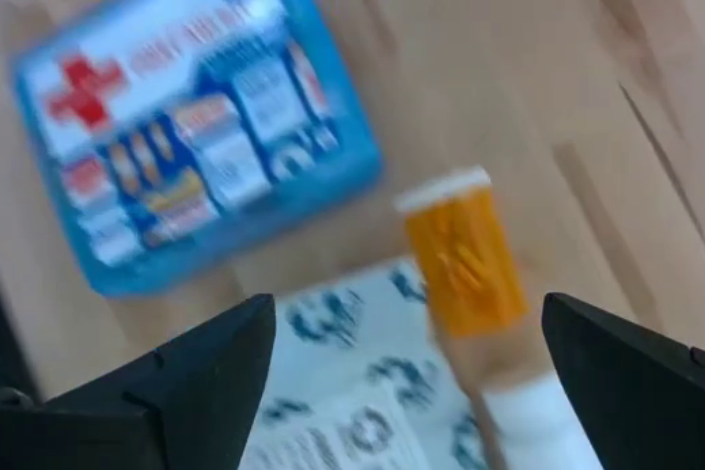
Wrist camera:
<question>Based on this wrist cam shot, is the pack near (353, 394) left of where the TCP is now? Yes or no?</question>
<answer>yes</answer>
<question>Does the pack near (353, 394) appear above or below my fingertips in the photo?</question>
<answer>The pack near (353, 394) appears below the fingertips in the photo.</answer>
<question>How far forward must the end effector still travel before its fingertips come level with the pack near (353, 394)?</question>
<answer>6 centimeters ahead.</answer>
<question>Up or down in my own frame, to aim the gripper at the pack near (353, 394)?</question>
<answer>It's down.</answer>
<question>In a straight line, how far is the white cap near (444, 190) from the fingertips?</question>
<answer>I estimate 9 centimeters.</answer>
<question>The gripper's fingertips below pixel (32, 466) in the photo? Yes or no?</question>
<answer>No.</answer>
